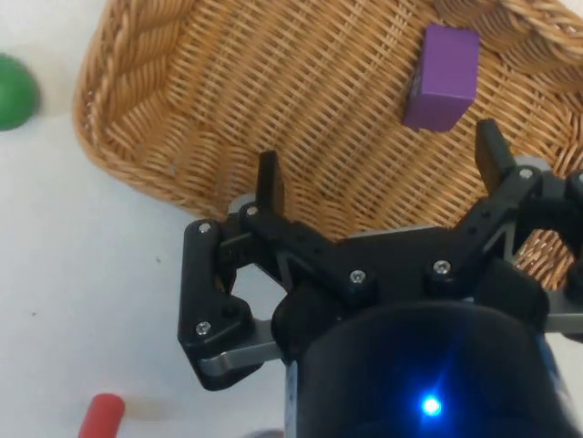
which way does the basket located at <193, 86> need to move to get to the purple block located at <444, 87>? left or right?
Answer:
right
Is a gripper opening of 0.05 m wide enough to fit around the purple block located at <444, 87>? Yes or no?
Answer:
yes
